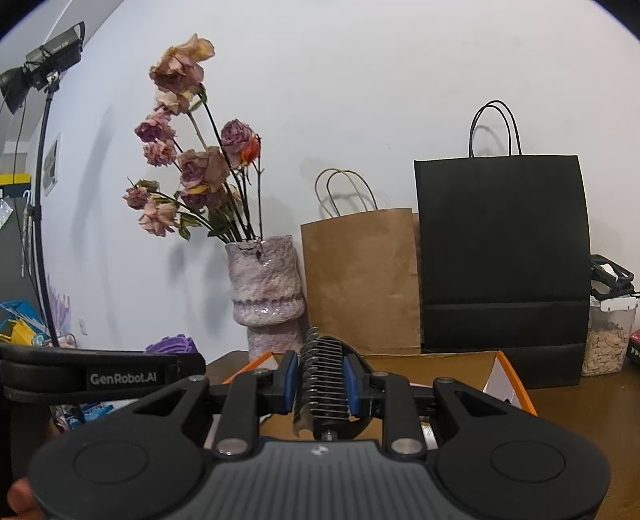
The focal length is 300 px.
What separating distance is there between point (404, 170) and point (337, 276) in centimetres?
22.0

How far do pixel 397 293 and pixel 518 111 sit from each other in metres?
0.398

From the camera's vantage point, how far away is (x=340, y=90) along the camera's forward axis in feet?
1.592

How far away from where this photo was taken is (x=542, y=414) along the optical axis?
0.895 ft

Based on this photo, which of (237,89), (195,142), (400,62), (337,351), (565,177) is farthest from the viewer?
(195,142)

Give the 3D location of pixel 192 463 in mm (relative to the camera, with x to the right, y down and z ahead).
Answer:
(-25, 34, 47)

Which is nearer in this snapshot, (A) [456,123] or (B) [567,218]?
(B) [567,218]

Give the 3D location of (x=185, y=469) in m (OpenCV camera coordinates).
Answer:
(-0.026, 0.034, 0.045)

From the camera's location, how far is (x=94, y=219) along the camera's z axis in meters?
0.955

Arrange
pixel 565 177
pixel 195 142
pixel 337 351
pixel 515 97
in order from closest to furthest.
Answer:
1. pixel 337 351
2. pixel 565 177
3. pixel 515 97
4. pixel 195 142

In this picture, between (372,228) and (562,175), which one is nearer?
(562,175)

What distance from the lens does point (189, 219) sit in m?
0.501

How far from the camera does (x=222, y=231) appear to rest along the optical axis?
0.510 metres

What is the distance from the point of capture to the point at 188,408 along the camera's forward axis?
6.9 centimetres

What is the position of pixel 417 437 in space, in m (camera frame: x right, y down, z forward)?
(0.022, 0.034, 0.060)

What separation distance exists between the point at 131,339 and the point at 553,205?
1251 millimetres

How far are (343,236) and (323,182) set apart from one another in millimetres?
129

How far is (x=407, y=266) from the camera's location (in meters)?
0.445

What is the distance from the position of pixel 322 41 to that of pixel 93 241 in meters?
1.144

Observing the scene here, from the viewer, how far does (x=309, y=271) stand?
53.9cm

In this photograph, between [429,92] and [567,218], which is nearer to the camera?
[567,218]

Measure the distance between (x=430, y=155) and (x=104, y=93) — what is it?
138.1 cm

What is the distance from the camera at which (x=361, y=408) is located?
0.311 feet
